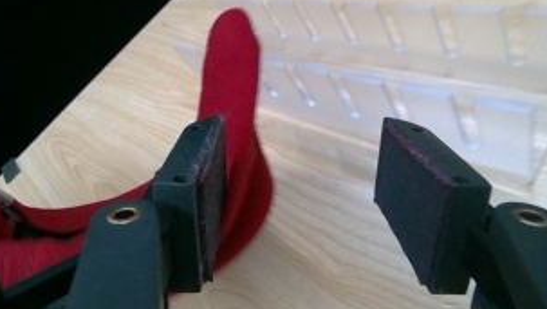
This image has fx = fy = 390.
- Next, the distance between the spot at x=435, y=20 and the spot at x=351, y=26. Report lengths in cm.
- 6.9 centimeters
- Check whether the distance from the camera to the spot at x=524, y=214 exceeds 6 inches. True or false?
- false
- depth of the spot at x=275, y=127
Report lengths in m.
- 0.335 meters
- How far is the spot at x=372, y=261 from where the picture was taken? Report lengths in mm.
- 236 millimeters
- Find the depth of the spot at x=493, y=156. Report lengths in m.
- 0.211 meters
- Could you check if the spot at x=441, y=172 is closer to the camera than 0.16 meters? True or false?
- true
